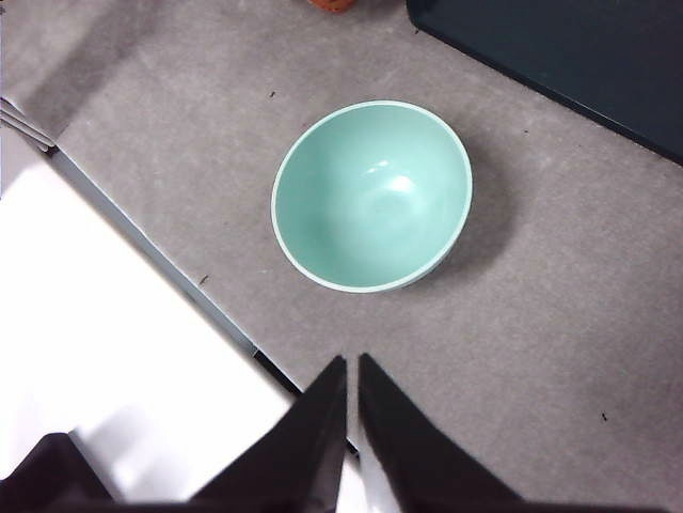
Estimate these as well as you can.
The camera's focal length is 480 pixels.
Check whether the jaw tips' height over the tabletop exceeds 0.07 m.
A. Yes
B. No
A

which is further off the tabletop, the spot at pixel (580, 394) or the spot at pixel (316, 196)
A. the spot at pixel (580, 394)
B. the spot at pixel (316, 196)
B

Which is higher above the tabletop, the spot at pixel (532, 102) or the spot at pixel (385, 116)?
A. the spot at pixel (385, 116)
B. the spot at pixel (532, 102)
A

